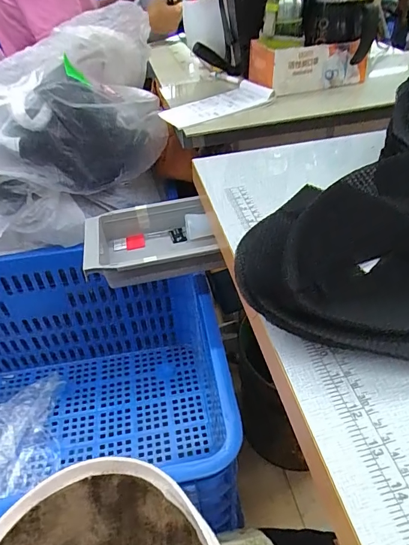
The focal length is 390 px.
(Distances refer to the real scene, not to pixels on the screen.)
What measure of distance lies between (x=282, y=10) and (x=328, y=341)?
24.69 inches

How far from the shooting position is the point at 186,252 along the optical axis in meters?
0.467

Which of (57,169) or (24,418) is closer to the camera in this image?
(57,169)

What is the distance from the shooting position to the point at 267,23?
66.3 centimetres

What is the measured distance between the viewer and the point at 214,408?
0.747 m

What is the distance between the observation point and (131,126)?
0.691 meters

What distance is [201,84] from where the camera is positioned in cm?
80.9

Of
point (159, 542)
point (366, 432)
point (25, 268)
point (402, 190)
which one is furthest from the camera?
point (25, 268)

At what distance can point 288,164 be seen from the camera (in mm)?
619

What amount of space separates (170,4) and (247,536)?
138.5cm

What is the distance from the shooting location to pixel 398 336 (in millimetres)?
281

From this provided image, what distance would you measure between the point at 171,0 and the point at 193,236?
1031mm

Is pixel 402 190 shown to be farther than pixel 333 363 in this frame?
Yes

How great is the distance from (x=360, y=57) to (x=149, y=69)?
46.6 cm

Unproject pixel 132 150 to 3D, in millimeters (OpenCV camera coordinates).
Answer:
(-118, -203, 649)

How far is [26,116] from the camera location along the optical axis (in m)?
0.550

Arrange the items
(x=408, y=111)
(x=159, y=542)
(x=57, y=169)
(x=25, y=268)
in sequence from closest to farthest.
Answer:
(x=159, y=542)
(x=408, y=111)
(x=57, y=169)
(x=25, y=268)

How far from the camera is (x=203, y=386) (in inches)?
30.46

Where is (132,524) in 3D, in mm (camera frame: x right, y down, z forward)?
(-40, 142, 220)

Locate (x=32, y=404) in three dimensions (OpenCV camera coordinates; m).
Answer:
(-0.321, 0.246, 0.732)

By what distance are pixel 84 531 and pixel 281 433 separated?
66.8 centimetres

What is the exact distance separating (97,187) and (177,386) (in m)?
0.411

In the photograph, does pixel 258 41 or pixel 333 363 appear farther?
pixel 258 41
